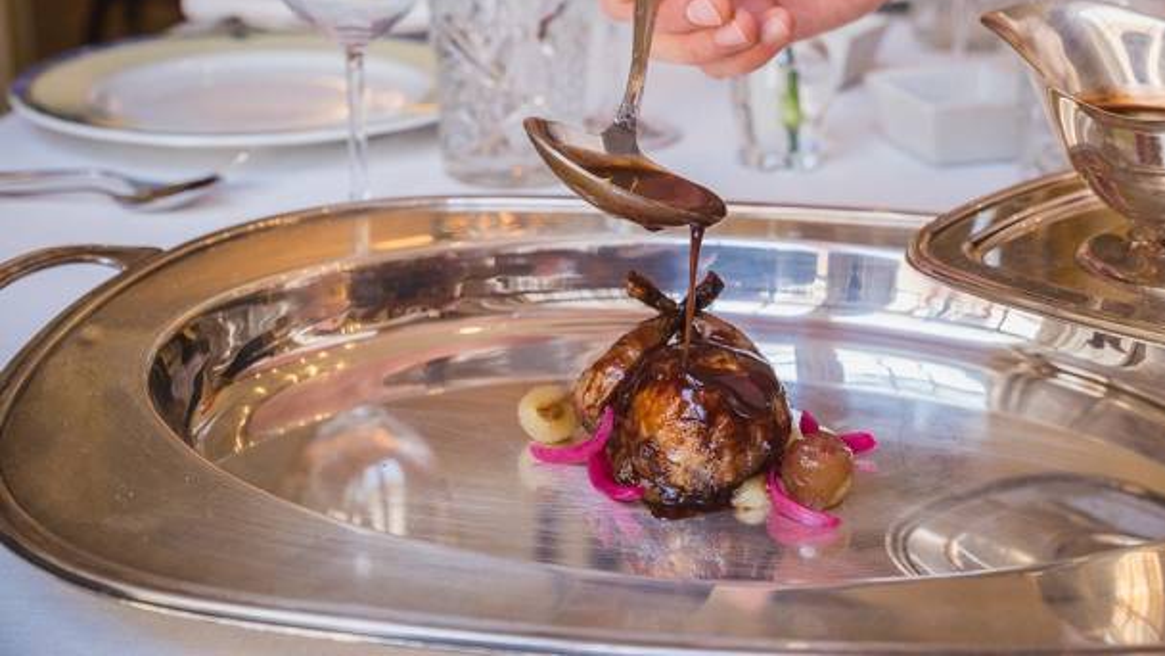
The white square dish at pixel (953,108) lies at roughly 129.8 cm from the camera.
Measured point to point, point (1077,447) and the white square dish at pixel (953,108) are 33.5 cm apart.
The distance from the camera to the white dinner plate at pixel (225,91) is 143.9 cm.
The drinking glass at pixel (506,64) is at a depth of 127.8 cm.
Point (753,407) sits 95.1 cm from the camera.
